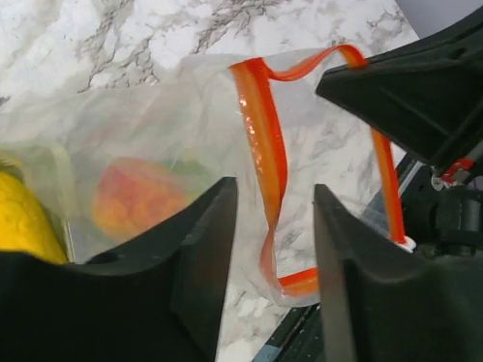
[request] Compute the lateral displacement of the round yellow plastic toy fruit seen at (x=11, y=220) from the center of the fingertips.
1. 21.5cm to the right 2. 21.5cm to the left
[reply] 2
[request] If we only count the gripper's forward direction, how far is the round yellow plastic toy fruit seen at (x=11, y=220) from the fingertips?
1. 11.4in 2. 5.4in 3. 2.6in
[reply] 3
